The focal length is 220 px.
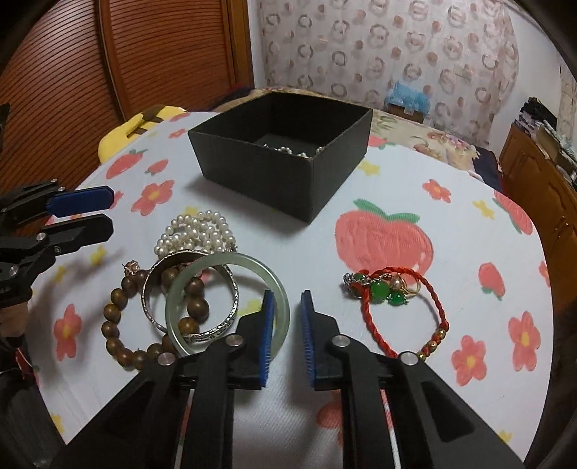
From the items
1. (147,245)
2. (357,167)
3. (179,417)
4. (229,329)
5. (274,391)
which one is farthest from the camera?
(357,167)

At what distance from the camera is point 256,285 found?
0.458 ft

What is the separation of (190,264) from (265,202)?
83 mm

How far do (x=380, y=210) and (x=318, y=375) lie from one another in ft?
0.48

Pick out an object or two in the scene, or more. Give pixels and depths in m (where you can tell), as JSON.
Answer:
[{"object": "pearl strand", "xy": [197, 231]}, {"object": "matt black cardboard box", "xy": [281, 159], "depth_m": 0.133}, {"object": "glossy pale green jade bangle", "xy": [232, 260]}, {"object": "red cord bracelet", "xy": [431, 299]}, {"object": "printed cloth-covered tabletop", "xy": [451, 231], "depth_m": 0.156}]

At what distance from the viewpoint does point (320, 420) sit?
88 millimetres

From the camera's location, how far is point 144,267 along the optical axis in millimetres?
151

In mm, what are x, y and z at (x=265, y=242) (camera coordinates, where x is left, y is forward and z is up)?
(16, 160, 1)

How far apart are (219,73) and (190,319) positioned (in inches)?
52.38

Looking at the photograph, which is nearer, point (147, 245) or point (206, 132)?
point (147, 245)

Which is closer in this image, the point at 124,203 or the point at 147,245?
the point at 147,245

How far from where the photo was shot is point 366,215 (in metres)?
0.17

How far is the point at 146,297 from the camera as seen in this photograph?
117mm

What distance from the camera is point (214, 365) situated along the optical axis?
6.2 cm

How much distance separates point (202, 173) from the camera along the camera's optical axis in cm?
22.1

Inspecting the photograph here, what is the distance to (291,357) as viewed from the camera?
0.11 meters

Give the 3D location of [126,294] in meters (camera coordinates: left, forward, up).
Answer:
(0.122, 0.132, -0.038)

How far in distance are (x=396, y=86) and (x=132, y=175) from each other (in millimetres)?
2014
